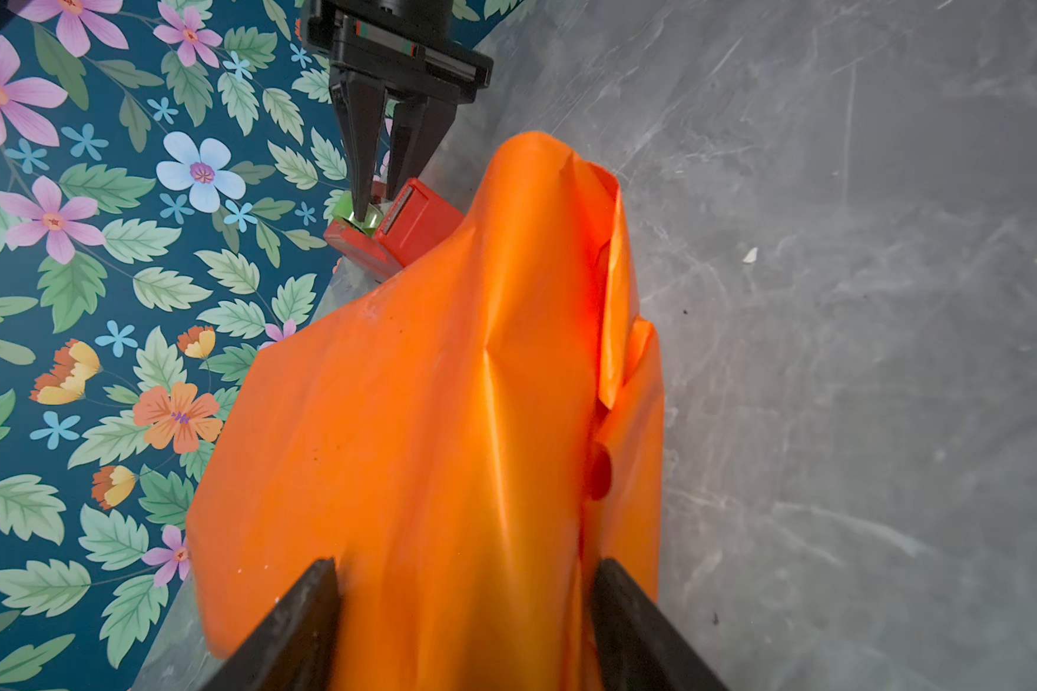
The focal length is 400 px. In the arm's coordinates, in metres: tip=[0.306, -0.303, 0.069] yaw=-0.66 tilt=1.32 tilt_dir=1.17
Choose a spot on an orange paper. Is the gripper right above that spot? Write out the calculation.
Orange paper: pixel (441, 447)
Going straight down, the gripper lands at: (464, 587)
Gap right in the picture ≈ 0.019 m, after correcting for the viewing angle (in raw pixels, the point is left of the landing spot)
Gap up in the picture ≈ 0.016 m
Picture right, in the arm's axes = (cos(yaw), sin(yaw)) = (cos(-0.66), sin(-0.66)) = (0.790, -0.613)
Picture up, in the arm's axes = (-sin(yaw), cos(yaw)) = (0.613, 0.790)
Move = gap right × picture right + gap up × picture up = 0.019 × (0.790, -0.613) + 0.016 × (0.613, 0.790) = (0.025, 0.001) m
Target = tip + move = (0.306, -0.303) + (0.025, 0.001) = (0.331, -0.302) m
Distance to move = √(0.025² + 0.001²) = 0.025 m
Lined up (within 0.02 m)? 0.025 ≥ 0.02, so no
